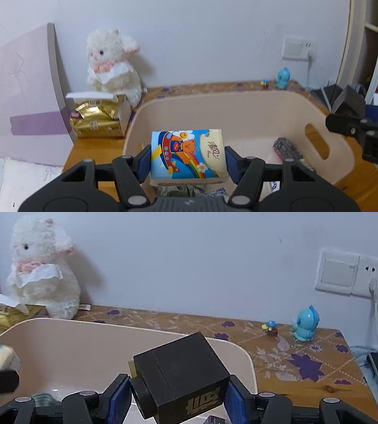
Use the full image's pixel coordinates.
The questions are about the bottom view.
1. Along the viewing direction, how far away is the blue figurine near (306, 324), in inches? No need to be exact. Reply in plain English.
I'd estimate 21 inches.
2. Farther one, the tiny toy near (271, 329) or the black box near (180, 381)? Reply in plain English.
The more distant is the tiny toy.
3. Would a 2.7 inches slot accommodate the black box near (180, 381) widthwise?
yes
